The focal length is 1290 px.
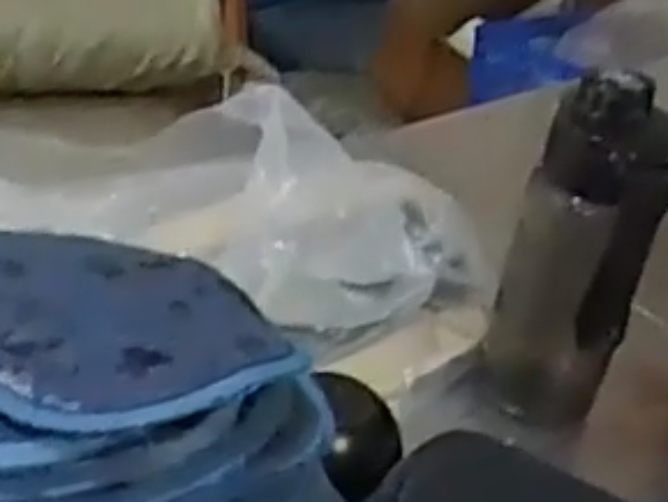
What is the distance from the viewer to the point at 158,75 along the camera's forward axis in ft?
7.29

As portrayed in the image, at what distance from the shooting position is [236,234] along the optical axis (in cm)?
81.6

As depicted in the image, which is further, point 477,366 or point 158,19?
point 158,19

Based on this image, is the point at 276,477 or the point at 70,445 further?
the point at 276,477

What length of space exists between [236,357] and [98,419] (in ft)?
0.19

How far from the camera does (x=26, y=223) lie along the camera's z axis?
30.88 inches

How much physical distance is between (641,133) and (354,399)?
0.23 meters

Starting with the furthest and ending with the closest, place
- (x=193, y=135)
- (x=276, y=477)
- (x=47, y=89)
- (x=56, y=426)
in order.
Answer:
(x=47, y=89)
(x=193, y=135)
(x=276, y=477)
(x=56, y=426)

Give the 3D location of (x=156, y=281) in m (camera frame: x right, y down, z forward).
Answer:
(-0.063, 0.011, 0.456)

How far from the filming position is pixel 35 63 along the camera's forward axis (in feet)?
6.79

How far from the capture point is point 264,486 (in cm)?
41.2

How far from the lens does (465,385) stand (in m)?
0.83

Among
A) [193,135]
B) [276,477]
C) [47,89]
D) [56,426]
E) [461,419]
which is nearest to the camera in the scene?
[56,426]

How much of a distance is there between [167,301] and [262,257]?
369mm

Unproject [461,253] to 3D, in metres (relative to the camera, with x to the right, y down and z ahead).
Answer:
(0.086, 0.002, 0.888)

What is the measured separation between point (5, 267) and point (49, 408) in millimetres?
88

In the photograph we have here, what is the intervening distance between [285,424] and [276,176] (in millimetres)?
423

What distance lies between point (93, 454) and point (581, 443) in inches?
22.08

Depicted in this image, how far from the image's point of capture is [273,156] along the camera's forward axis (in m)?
0.85

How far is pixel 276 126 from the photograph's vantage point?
2.885ft

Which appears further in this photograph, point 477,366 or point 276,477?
point 477,366

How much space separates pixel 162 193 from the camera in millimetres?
873

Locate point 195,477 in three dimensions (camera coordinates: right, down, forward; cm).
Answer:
(-4.2, 6.9, 39.1)
